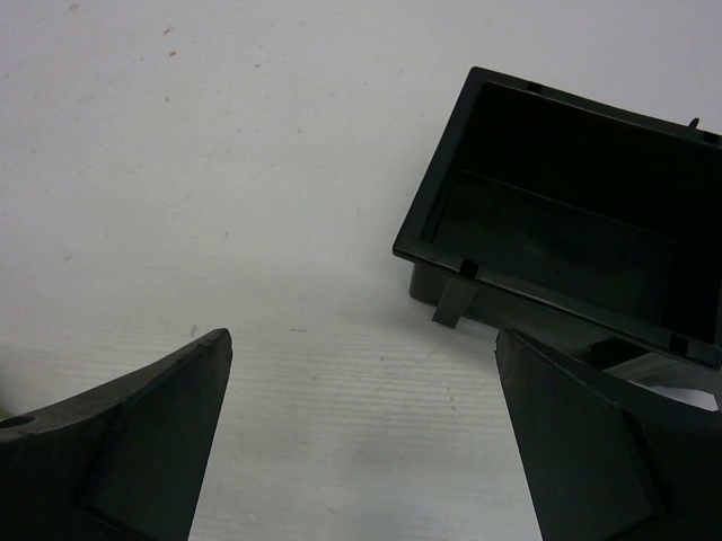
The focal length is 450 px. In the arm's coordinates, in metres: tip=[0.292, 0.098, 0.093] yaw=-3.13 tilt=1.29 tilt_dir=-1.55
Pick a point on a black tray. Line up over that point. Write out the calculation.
Black tray: pixel (562, 222)
Where the gripper would land: (373, 384)
Offset right in the image ≈ 0.120 m
Offset up in the image ≈ 0.101 m
Image right, in the arm's axes = (cos(yaw), sin(yaw)) = (cos(-3.13), sin(-3.13)) = (-1.000, -0.012)
Image up, in the arm's axes = (-sin(yaw), cos(yaw)) = (0.012, -1.000)
Move = offset right × image right + offset up × image up = 0.120 × (-1.000, -0.012) + 0.101 × (0.012, -1.000) = (-0.119, -0.102) m
Target = tip + move = (0.292, 0.098) + (-0.119, -0.102) = (0.173, -0.004) m
Distance to move = √((-0.119)² + (-0.102)²) = 0.157 m
Already lined up (within 0.02 m)? 0.157 ≥ 0.02, so no
